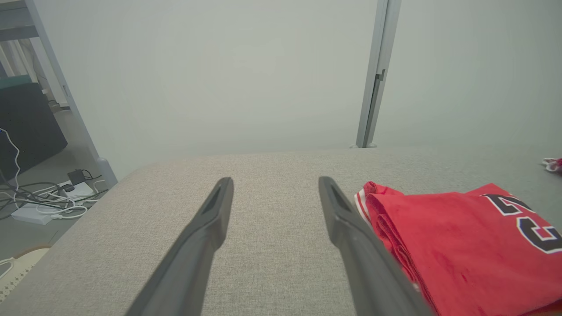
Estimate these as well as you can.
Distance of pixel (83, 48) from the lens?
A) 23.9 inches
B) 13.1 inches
A) 23.9 inches
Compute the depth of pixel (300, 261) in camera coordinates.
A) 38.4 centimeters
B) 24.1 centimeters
B) 24.1 centimeters
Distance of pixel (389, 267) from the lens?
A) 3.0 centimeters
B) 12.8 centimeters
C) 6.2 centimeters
C) 6.2 centimeters
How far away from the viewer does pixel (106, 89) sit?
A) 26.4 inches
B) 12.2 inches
A) 26.4 inches
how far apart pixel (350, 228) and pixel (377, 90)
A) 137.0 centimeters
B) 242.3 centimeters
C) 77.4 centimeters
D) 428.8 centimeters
C) 77.4 centimeters
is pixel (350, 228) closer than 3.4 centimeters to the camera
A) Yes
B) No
B) No
